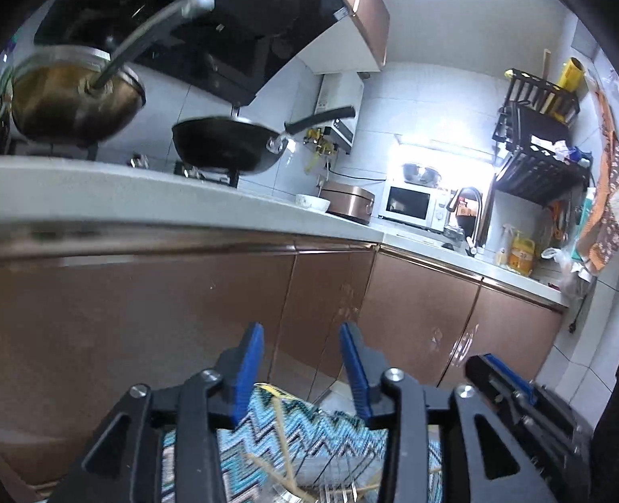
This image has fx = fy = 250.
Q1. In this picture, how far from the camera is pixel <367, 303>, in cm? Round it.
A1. 99 centimeters.

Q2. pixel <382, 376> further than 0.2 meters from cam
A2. No

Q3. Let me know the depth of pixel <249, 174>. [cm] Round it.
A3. It's about 62 centimeters away.

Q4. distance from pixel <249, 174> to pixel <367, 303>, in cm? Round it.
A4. About 69 centimeters apart.

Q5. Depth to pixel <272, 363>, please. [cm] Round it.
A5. It's about 49 centimeters away.

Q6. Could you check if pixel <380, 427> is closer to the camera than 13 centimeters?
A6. Yes

